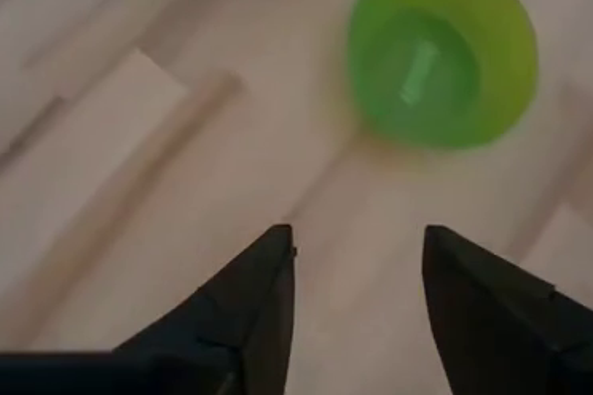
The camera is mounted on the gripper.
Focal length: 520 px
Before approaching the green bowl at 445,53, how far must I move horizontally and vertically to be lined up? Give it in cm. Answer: 7.2 centimetres to the right, 0.8 centimetres up.
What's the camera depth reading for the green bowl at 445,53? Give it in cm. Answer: 34.3 centimetres.
